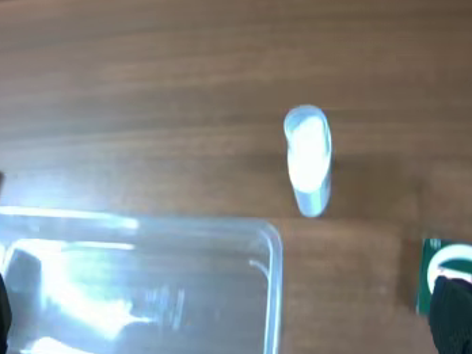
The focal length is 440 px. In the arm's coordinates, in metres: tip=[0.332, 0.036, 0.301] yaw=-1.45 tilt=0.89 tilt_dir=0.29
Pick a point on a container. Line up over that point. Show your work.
Container: at (145, 293)
Spot straight below the gripper: (305, 331)
Gap right in the image ≈ -0.149 m
Gap up in the image ≈ 0.032 m
Image right, in the arm's axes = (cos(yaw), sin(yaw)) = (cos(-1.45), sin(-1.45)) = (0.121, -0.993)
Image up, in the arm's axes = (-sin(yaw), cos(yaw)) = (0.993, 0.121)
Move = gap right * image right + gap up * image up = -0.149 * (0.121, -0.993) + 0.032 * (0.993, 0.121) = (0.014, 0.152) m
Goal = tip + move = (0.332, 0.036) + (0.014, 0.152) = (0.346, 0.188) m
Length of the move = sqrt(0.014^2 + 0.152^2) = 0.153 m
Already lined up (within 0.02 m)? 0.153 >= 0.02, so no
